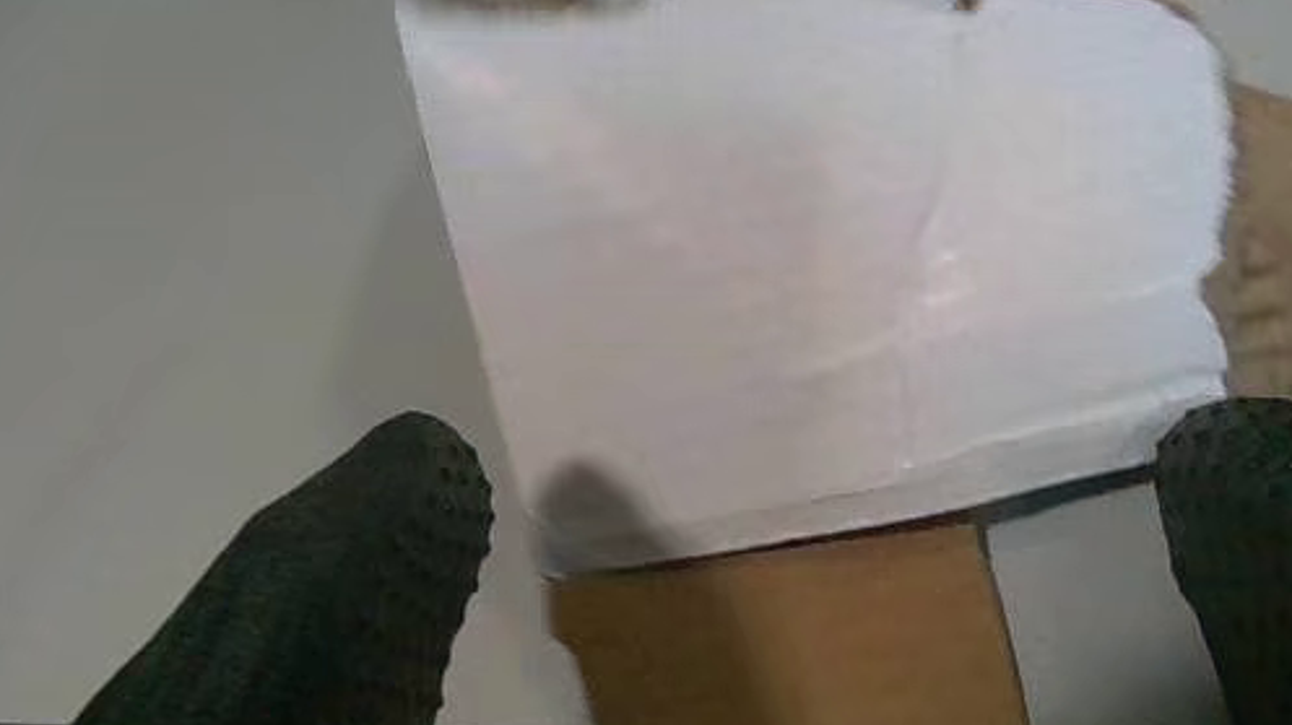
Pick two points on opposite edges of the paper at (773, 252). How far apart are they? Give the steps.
Physical size: about 8.1 cm
Endpoints: (467, 288), (1221, 201)
Size in pixels = sqrt((1221 - 467)^2 + (288 - 201)^2) = 759 px
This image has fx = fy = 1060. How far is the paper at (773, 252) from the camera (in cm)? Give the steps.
Distance from the camera = focal length * physical size / size in pixels = 1060 * 8.1 / 759 = 11.3 cm
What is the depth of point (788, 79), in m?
0.122
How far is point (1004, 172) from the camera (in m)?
0.113
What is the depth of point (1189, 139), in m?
0.109
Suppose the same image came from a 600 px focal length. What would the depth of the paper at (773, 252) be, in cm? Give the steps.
Distance from the camera = focal length * physical size / size in pixels = 600 * 8.1 / 759 = 6.4 cm
